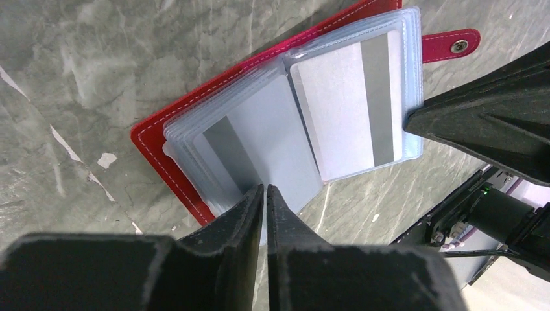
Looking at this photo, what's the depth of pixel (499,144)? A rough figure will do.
The camera is 153 millimeters from pixel (499,144).
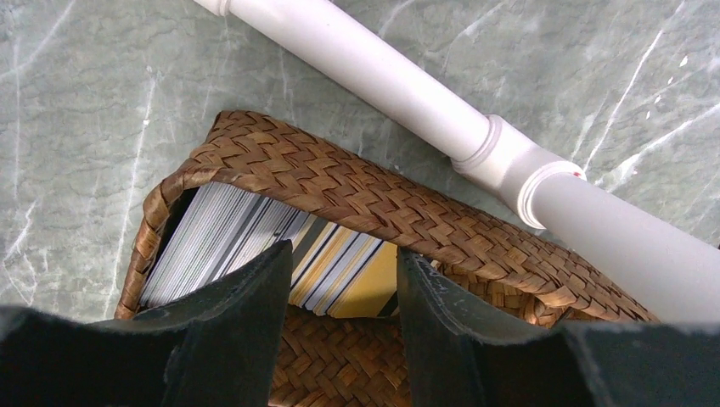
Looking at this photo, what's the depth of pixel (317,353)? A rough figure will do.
The camera is 189 millimeters from pixel (317,353).
